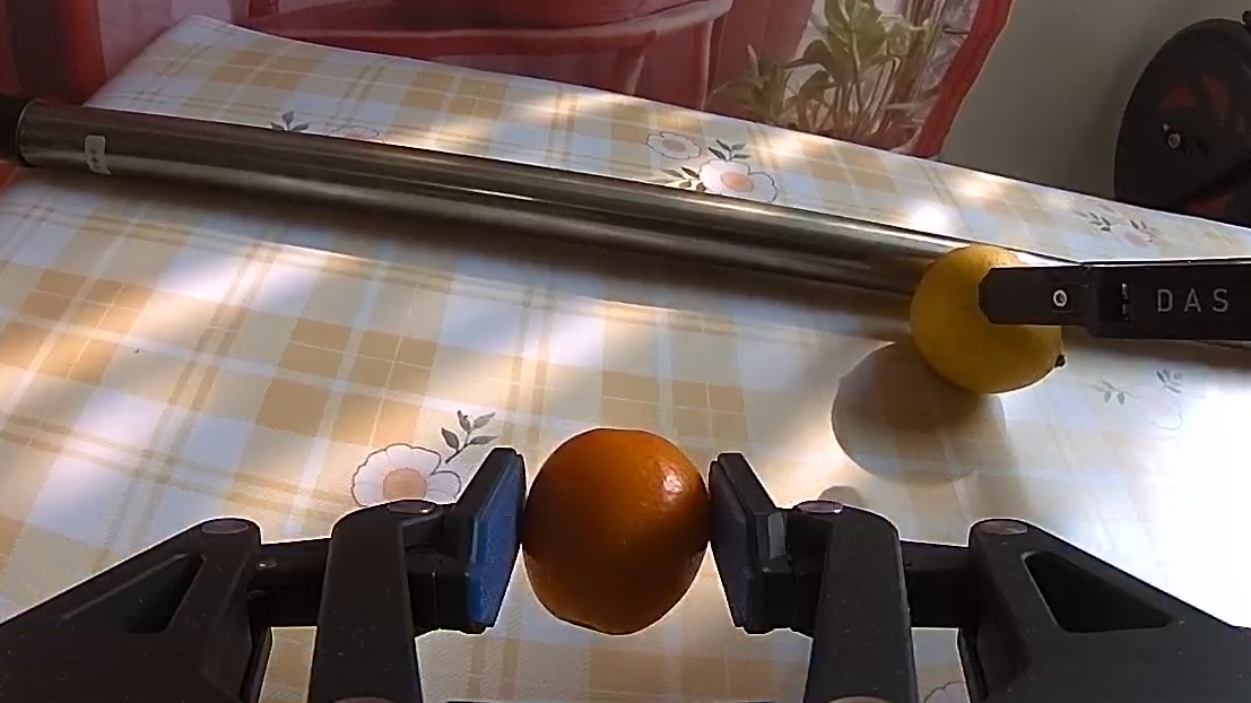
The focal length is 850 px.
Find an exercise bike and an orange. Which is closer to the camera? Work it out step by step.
Exercise bike: pixel (1239, 119), depth ≈ 105.0 cm
Orange: pixel (617, 506), depth ≈ 13.1 cm
Compare the depths: 13.1 < 105.0
Answer: orange
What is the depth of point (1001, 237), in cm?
41.9
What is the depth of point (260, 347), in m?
0.27
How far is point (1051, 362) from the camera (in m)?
0.29
